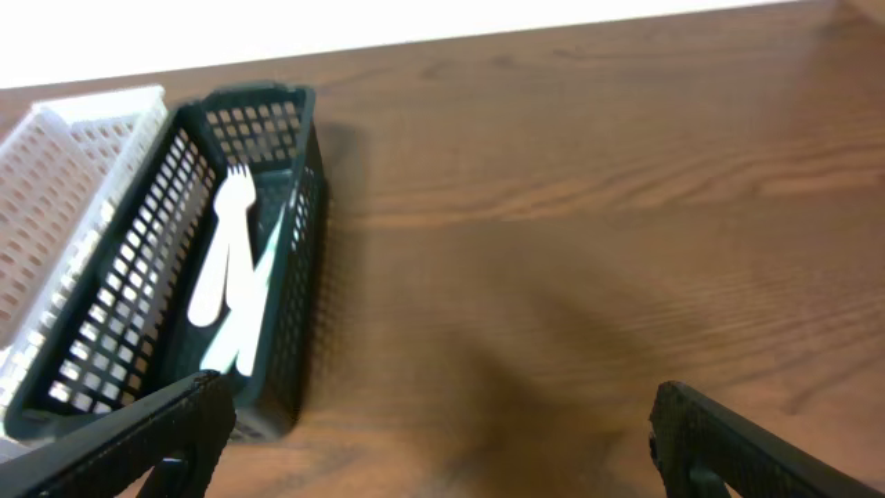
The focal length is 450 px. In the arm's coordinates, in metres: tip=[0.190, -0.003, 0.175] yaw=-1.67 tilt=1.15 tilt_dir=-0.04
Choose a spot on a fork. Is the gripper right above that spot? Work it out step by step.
Fork: pixel (241, 289)
Where the gripper would land: below the picture
Gap right in the picture ≈ -0.180 m
Gap up in the picture ≈ 0.169 m
Picture right, in the arm's axes = (cos(yaw), sin(yaw)) = (cos(-1.67), sin(-1.67)) = (-0.099, -0.995)
Picture up, in the arm's axes = (-sin(yaw), cos(yaw)) = (0.995, -0.099)
Move = gap right * picture right + gap up * picture up = -0.180 * (-0.099, -0.995) + 0.169 * (0.995, -0.099) = (0.186, 0.162) m
Goal = tip + move = (0.190, -0.003) + (0.186, 0.162) = (0.376, 0.159) m
Distance to move = sqrt(0.186^2 + 0.162^2) = 0.247 m
Lined up (within 0.02 m)? 0.247 >= 0.02, so no
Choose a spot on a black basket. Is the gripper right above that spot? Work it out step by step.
Black basket: pixel (125, 346)
Where the gripper would land: below the picture
Gap right in the picture ≈ -0.229 m
Gap up in the picture ≈ 0.107 m
Picture right, in the arm's axes = (cos(yaw), sin(yaw)) = (cos(-1.67), sin(-1.67)) = (-0.099, -0.995)
Picture up, in the arm's axes = (-sin(yaw), cos(yaw)) = (0.995, -0.099)
Move = gap right * picture right + gap up * picture up = -0.229 * (-0.099, -0.995) + 0.107 * (0.995, -0.099) = (0.129, 0.217) m
Goal = tip + move = (0.190, -0.003) + (0.129, 0.217) = (0.319, 0.214) m
Distance to move = sqrt(0.129^2 + 0.217^2) = 0.252 m
Lined up (within 0.02 m)? 0.252 >= 0.02, so no
